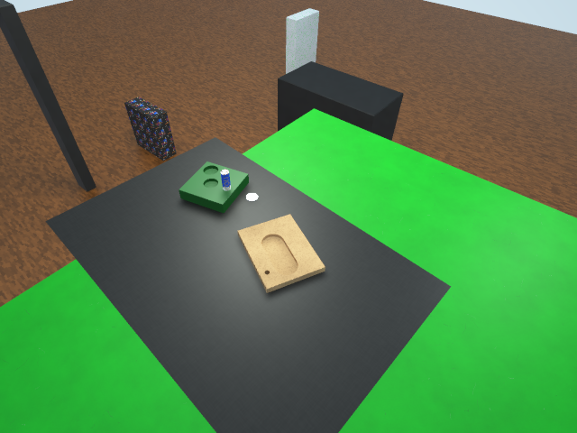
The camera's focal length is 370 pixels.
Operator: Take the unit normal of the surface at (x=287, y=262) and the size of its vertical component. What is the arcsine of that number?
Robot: Roughly 90°.
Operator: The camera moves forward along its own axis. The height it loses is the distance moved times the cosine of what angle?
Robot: Roughly 45°.
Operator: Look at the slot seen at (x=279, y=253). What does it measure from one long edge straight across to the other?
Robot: Roughly 3.6 centimeters.
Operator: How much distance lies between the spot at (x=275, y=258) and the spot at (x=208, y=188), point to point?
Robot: Roughly 18.6 centimeters.
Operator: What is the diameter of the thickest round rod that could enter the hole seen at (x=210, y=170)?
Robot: Roughly 2.8 centimeters.
